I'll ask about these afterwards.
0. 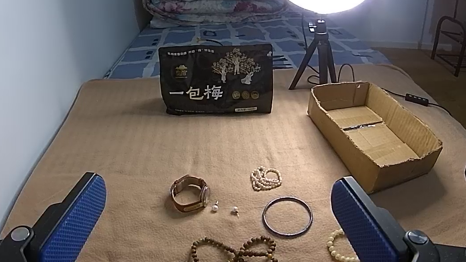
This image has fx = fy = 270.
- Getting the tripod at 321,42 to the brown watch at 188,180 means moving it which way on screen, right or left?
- left
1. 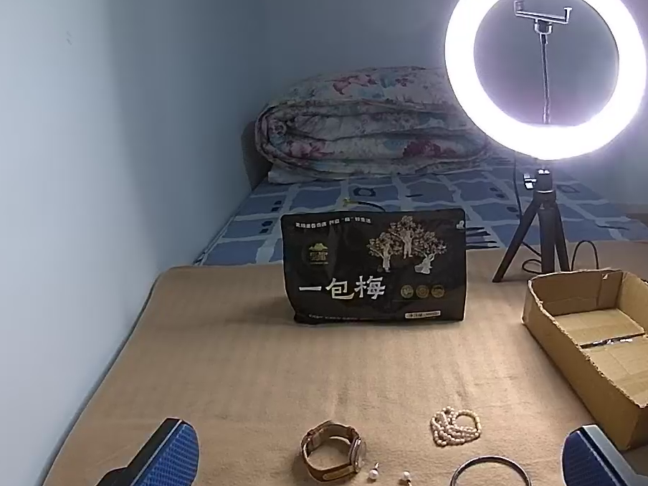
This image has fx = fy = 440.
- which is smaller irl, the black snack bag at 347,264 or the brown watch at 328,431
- the brown watch
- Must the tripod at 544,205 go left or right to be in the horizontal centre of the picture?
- left
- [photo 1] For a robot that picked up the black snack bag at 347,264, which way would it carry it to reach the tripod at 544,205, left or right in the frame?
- right
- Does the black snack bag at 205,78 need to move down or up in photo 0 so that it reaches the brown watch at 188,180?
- down
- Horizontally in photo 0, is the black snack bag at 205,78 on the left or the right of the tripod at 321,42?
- left
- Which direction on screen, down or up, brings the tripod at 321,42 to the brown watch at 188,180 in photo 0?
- down
